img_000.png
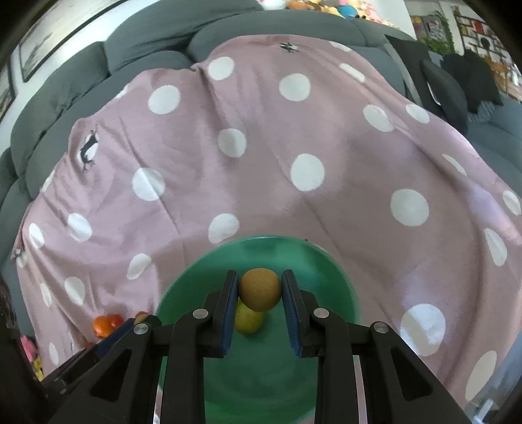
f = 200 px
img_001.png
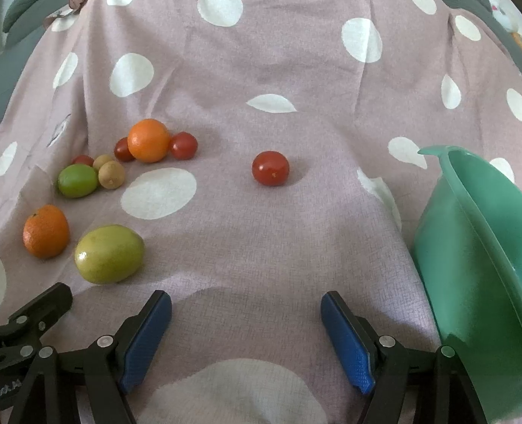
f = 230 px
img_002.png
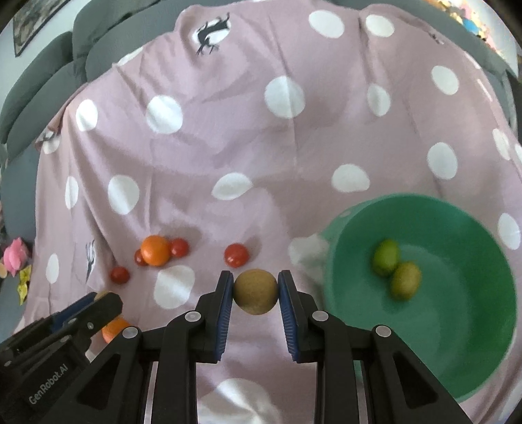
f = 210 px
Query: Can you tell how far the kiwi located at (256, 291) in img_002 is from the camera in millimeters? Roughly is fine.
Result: 102 mm
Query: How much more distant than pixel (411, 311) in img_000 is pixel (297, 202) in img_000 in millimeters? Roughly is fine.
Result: 182 mm
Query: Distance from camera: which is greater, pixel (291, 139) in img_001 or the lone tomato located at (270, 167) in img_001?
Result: Pixel (291, 139) in img_001
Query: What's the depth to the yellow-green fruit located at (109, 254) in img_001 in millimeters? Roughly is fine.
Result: 100 mm
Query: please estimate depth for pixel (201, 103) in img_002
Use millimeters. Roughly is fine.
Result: 294 mm
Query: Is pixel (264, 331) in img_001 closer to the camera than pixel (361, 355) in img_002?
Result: No
